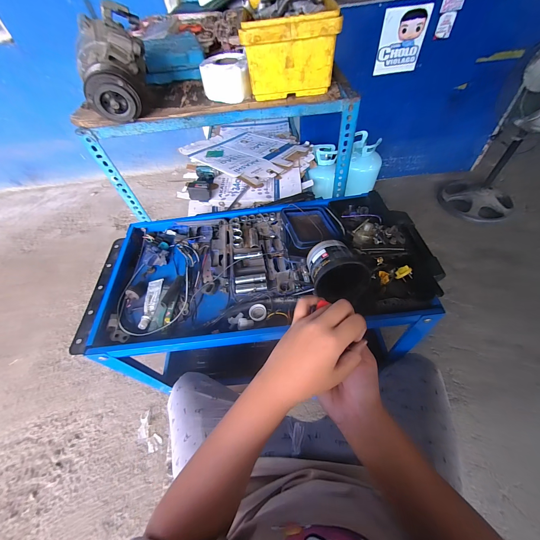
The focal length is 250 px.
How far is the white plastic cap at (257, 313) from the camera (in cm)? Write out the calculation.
Edge pixels: (248, 313), (267, 313)
Actual size ≈ 3.8 cm
Apparent size = 267 - 248 = 19 px
Depth = focal length * actual size / apparent size = 250 * 3.8 / 19 = 50.0 cm
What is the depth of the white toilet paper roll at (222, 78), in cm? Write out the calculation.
Edge pixels: (227, 52), (227, 104)
Actual size ≈ 12.0 cm
Apparent size = 104 - 52 = 52 px
Depth = focal length * actual size / apparent size = 250 * 12.0 / 52 = 57.7 cm
